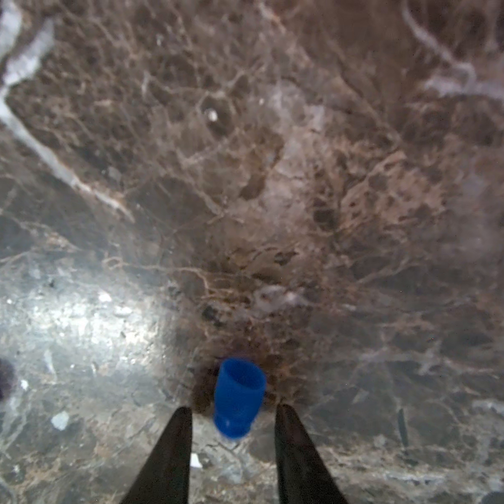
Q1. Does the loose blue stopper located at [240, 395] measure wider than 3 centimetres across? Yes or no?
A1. no

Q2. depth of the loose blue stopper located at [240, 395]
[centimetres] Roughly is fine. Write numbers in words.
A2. eight centimetres

